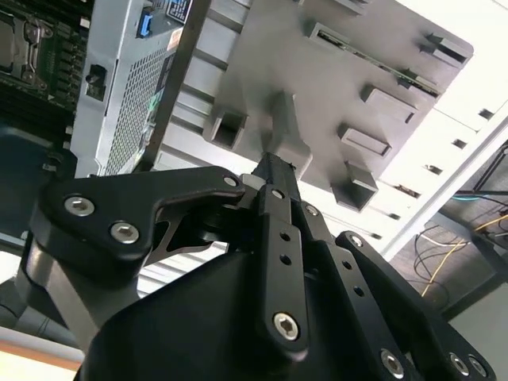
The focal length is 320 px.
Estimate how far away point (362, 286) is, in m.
0.09
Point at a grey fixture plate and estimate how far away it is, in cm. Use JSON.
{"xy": [274, 59], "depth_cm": 31.7}
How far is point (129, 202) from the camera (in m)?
0.08
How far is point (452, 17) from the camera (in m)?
0.30
